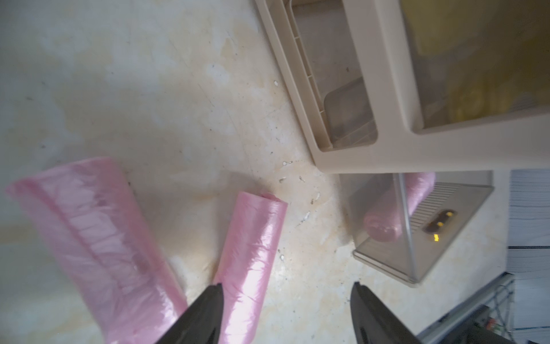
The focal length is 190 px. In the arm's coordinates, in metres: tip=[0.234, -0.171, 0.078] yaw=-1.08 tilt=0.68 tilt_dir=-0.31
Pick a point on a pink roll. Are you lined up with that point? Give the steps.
Pink roll: pixel (77, 201)
Going straight down, the gripper lands at: (251, 261)
Gap right in the picture ≈ -0.083 m
Gap up in the picture ≈ 0.043 m
Picture right, in the arm's axes = (cos(yaw), sin(yaw)) = (cos(-1.08), sin(-1.08)) = (0.471, -0.882)
Picture up, in the arm's axes = (-sin(yaw), cos(yaw)) = (0.882, 0.471)
Move = gap right · picture right + gap up · picture up = -0.083 · (0.471, -0.882) + 0.043 · (0.882, 0.471) = (-0.001, 0.093) m
Target = tip + move = (0.234, -0.171) + (-0.001, 0.093) = (0.233, -0.078) m
Length of the move = √((-0.001)² + 0.093²) = 0.093 m
Lined up (within 0.02 m)? 0.093 ≥ 0.02, so no
